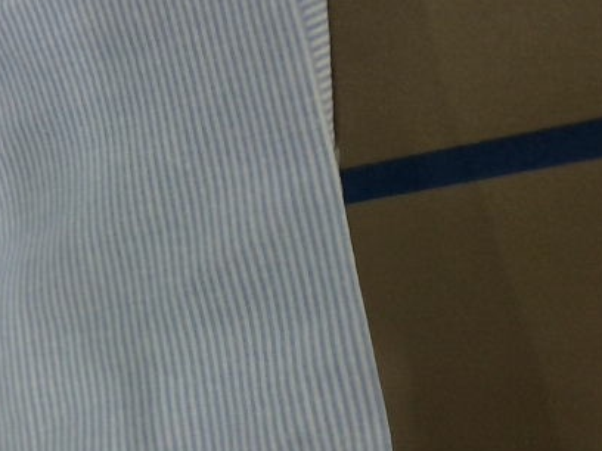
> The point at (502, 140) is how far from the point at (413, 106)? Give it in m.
0.024
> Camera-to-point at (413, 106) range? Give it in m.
0.183
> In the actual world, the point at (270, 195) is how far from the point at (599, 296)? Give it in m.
0.088
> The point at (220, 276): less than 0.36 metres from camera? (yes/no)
Yes
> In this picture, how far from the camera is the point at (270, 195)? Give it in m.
0.187
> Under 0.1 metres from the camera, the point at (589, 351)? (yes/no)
No
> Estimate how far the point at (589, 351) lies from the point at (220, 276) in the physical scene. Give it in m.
0.098
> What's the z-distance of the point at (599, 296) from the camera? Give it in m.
0.181
